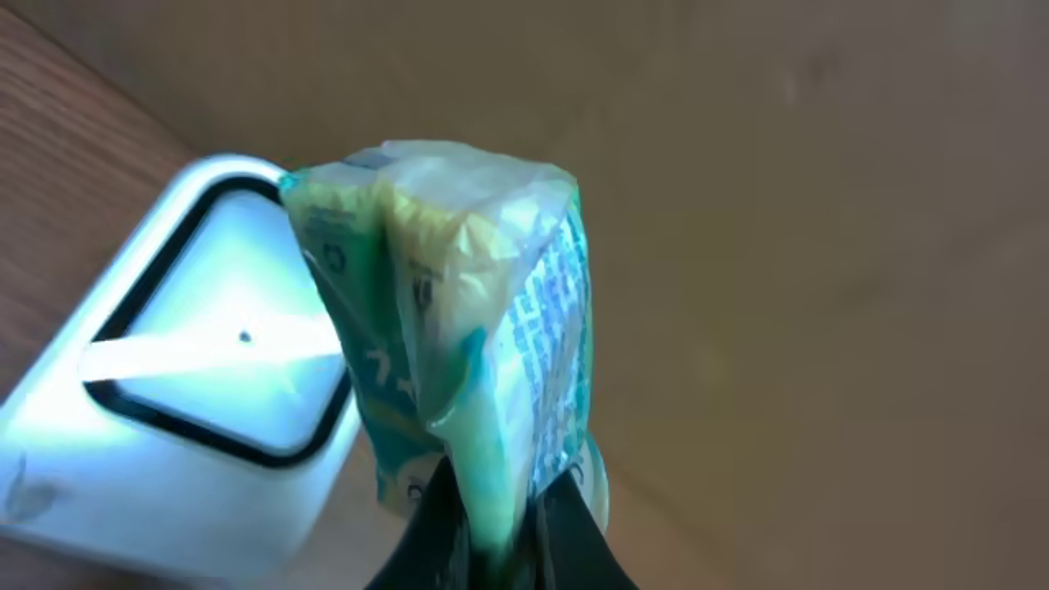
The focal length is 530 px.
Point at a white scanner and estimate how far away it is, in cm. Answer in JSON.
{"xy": [181, 408], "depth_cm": 15.5}
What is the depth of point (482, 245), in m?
0.066
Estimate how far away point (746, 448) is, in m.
0.328
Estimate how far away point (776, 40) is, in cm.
18.3
